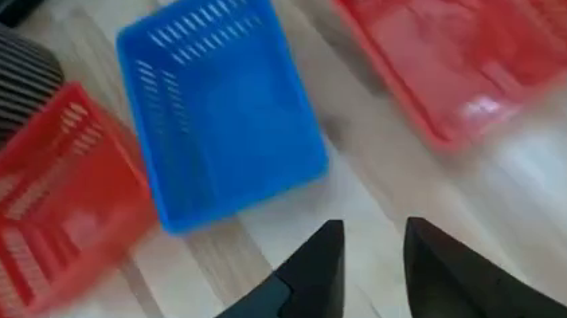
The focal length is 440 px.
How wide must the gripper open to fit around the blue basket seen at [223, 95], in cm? 11.5cm.
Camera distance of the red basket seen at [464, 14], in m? 0.307m.
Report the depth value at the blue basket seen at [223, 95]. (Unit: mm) 342mm.
